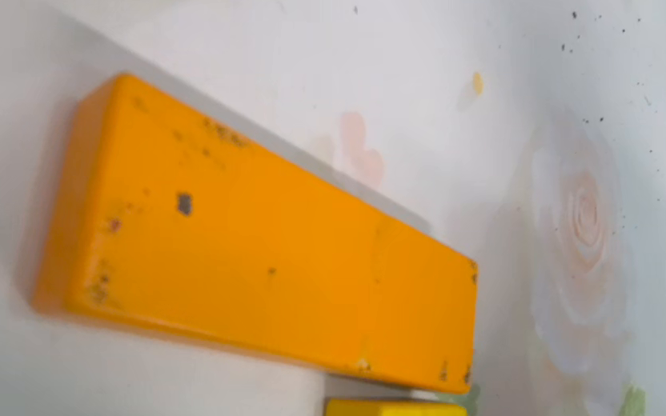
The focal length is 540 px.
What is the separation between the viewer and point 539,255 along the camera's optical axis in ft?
0.59

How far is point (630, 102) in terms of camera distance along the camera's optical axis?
26.9cm

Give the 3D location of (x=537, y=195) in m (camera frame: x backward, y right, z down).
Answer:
(-0.182, 0.067, -0.003)

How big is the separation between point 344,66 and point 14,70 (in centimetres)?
6.5

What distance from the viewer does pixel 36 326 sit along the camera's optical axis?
66 mm

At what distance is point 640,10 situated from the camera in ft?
0.98

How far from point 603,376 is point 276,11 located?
18.5 cm

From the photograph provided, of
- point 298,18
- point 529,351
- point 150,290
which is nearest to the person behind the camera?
point 150,290

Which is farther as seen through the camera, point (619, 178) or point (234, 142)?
point (619, 178)

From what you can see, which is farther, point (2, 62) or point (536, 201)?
point (536, 201)

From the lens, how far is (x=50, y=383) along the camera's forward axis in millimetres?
66

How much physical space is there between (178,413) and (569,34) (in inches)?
7.86

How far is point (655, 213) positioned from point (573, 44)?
117 mm

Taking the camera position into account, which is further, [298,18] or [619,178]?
[619,178]

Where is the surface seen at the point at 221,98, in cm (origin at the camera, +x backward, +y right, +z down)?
(-9.3, -1.9, -1.7)

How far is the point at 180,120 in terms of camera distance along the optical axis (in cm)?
7.1

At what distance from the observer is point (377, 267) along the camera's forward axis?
0.10 metres

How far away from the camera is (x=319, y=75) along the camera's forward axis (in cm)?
11.2

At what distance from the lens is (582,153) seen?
0.22 meters

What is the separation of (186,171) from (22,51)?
0.084ft

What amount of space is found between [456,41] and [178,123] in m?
0.10

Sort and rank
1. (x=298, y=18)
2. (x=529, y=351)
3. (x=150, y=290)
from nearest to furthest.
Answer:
(x=150, y=290) → (x=298, y=18) → (x=529, y=351)

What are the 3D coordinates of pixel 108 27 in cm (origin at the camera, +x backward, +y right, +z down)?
(-8.0, -3.2, -2.4)
